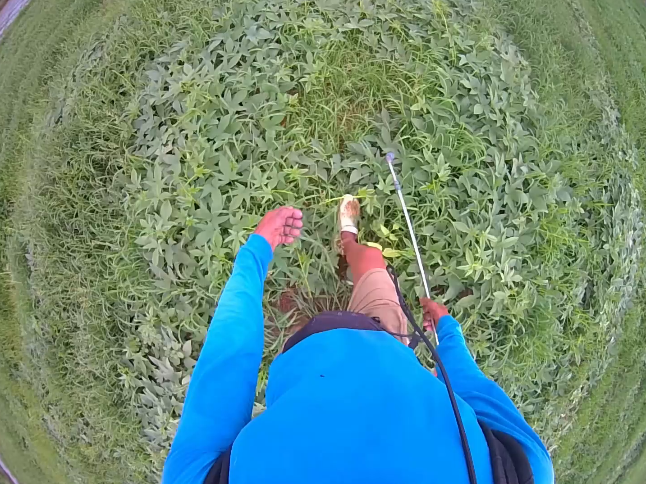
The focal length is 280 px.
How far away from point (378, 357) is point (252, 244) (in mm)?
326

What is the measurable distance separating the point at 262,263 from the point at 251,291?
0.08 m

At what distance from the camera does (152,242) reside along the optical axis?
0.93m

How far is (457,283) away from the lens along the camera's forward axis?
40.59 inches

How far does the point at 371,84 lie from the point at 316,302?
1.11 m

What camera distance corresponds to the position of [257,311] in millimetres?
486

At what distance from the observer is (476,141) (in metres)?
0.98

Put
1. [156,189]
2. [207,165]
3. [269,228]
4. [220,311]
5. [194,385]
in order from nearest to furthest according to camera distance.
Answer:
[194,385] < [220,311] < [269,228] < [156,189] < [207,165]

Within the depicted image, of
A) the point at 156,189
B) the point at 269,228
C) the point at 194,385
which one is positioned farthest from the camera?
the point at 156,189

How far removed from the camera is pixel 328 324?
0.56 metres

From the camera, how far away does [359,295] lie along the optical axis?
74.5 centimetres

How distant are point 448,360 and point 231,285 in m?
0.46

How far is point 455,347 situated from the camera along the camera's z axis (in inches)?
20.42

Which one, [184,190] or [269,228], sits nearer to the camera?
[269,228]

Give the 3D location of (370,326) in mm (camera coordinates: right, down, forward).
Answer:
(102, 181, 570)

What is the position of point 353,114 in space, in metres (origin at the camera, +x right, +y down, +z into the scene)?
(0.146, -0.626, 1.247)

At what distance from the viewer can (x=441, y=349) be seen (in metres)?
0.54

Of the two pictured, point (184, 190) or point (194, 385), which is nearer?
point (194, 385)

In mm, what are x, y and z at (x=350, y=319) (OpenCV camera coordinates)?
(59, 165, 571)

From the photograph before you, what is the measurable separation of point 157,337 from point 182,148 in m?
0.85

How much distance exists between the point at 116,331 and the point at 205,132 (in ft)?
3.58

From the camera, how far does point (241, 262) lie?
520 millimetres
